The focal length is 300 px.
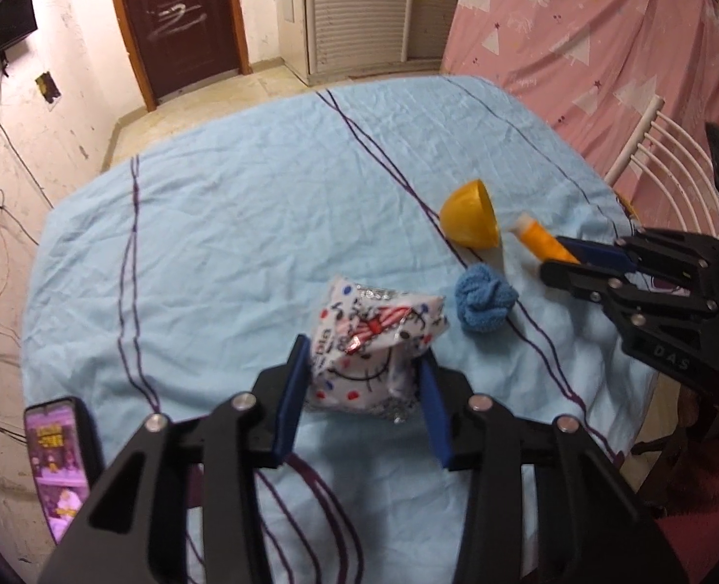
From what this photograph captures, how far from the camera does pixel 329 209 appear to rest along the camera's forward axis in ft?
0.62

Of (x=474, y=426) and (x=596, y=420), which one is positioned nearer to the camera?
(x=474, y=426)

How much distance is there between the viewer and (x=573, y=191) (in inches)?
8.44

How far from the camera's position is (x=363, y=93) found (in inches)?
10.49

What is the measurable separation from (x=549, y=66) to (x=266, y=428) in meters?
1.59

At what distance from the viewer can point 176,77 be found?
1.56 m

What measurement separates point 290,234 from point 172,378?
0.11m

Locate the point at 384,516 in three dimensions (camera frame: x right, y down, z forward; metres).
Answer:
(0.011, 0.102, 0.109)

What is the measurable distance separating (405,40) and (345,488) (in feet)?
7.95

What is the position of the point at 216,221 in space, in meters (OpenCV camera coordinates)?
(-0.097, -0.046, 0.183)

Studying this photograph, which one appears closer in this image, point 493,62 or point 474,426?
point 474,426

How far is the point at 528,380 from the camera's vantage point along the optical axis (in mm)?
137

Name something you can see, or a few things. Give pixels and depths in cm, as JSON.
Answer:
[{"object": "blue-covered table", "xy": [240, 240], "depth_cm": 17.7}, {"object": "crumpled white wrapper", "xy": [375, 353], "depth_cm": 9.7}]

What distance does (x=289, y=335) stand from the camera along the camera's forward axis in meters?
0.15

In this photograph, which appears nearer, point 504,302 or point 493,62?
point 504,302

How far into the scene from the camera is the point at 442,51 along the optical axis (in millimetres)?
1824

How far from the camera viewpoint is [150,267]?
165 mm

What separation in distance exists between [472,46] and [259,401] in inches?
71.73
